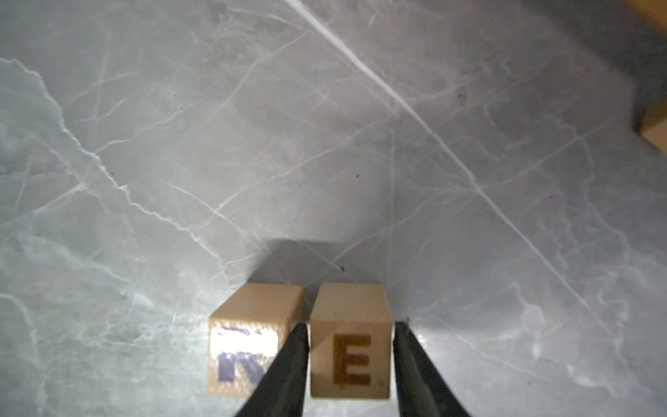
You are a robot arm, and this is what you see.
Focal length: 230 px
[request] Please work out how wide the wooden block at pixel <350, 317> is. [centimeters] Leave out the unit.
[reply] 2.8
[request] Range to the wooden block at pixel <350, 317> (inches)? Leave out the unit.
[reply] 3.3
